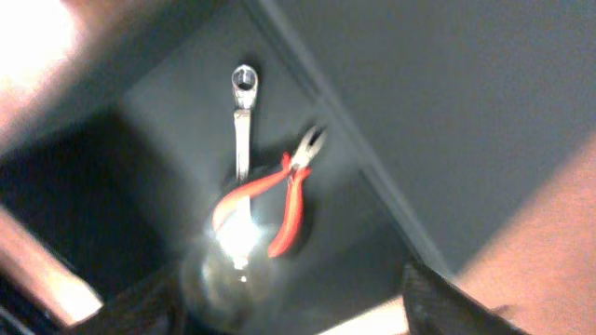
Question: Does the ray from the fingers go within 4.5 cm of the pliers @ x=294, y=170? Return a boolean.
Answer: true

